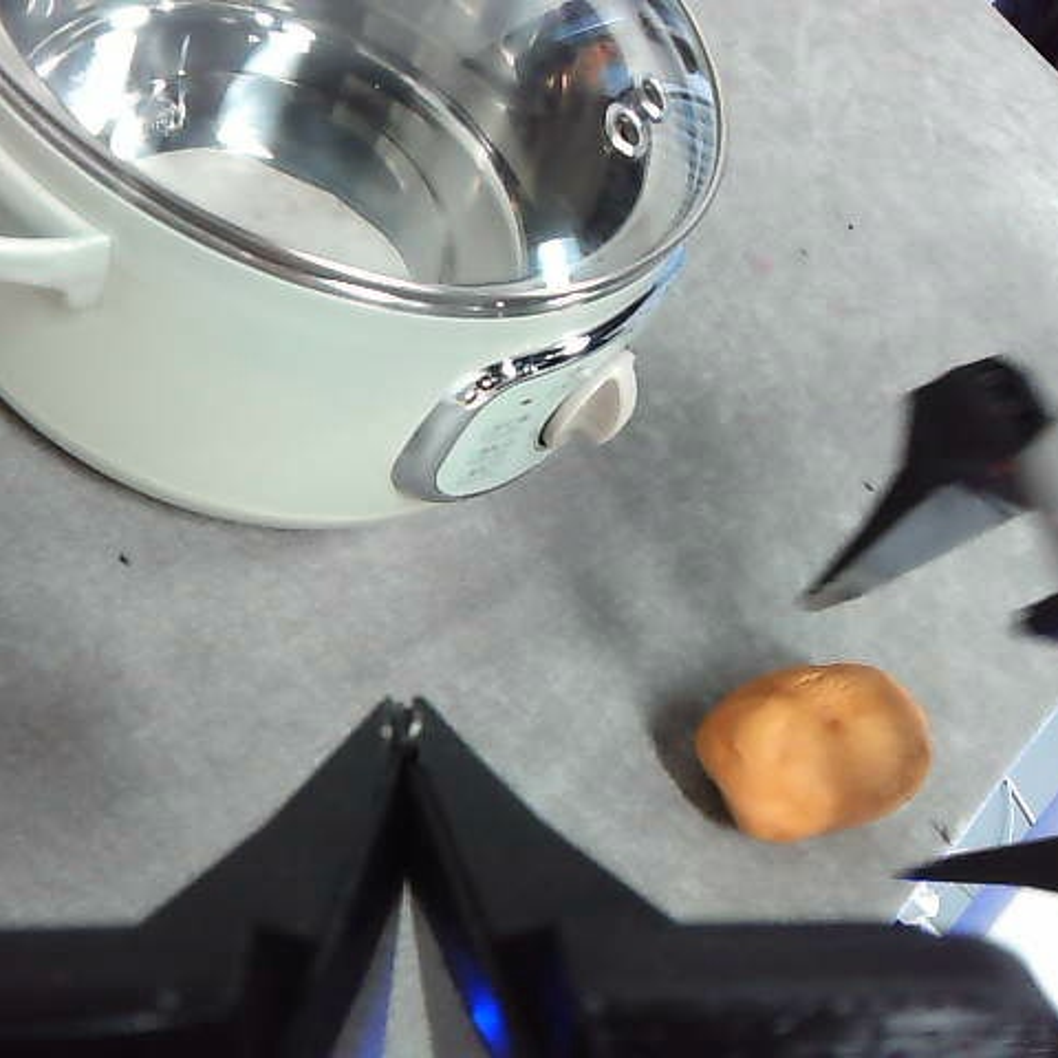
If the orange-brown potato is handed over to where the lid sits, which way does it travel in the image, right or left? Answer in JSON.
=> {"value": "left"}
If I stand where the camera is, which way do I move my hand to go from the orange-brown potato to the lid, right or left? Answer in JSON.
=> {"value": "left"}
Which half of the photo should I crop off to remove the part of the pot at pixel (309, 263), left or right? Answer in JSON.
=> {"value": "left"}
